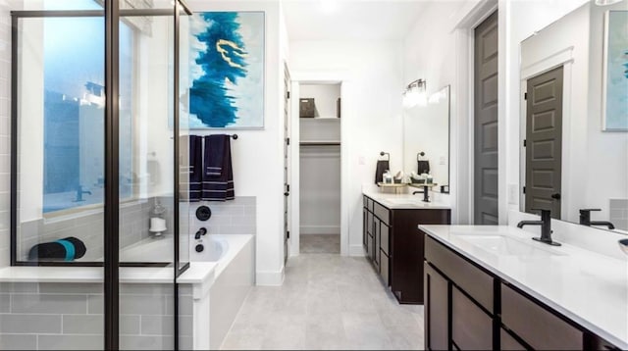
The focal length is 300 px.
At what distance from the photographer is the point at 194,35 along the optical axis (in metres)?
2.48

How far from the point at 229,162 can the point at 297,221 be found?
48.8 inches

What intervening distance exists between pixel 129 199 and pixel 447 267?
56.0 inches

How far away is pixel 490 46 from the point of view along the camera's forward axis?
6.73 ft

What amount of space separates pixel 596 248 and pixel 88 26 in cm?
220

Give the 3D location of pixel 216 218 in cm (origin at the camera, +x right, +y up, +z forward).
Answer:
(-83, -36, 252)

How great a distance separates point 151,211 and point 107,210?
1.27 feet

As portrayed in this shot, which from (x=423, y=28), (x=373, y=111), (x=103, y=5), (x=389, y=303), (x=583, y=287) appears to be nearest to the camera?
(x=583, y=287)

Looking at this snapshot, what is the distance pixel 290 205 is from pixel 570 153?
2.50 metres

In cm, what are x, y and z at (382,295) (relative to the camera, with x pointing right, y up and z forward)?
(53, -93, 230)

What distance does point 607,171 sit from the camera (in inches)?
42.4

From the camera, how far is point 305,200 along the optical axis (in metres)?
4.54

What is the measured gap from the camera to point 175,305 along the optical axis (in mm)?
1302

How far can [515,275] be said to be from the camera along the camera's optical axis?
84 cm

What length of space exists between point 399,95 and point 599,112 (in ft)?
8.08

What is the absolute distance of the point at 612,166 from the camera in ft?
3.47

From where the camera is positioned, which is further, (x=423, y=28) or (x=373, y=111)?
(x=373, y=111)

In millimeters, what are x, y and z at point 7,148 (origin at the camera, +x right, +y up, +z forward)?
(-1256, 111, 1221)

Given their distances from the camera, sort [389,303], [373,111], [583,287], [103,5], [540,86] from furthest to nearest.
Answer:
[373,111] > [389,303] > [540,86] > [103,5] > [583,287]

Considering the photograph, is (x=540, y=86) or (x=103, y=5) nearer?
(x=103, y=5)

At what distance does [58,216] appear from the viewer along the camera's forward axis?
1.33 metres

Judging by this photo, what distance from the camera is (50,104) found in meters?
1.29

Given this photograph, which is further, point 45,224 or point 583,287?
point 45,224
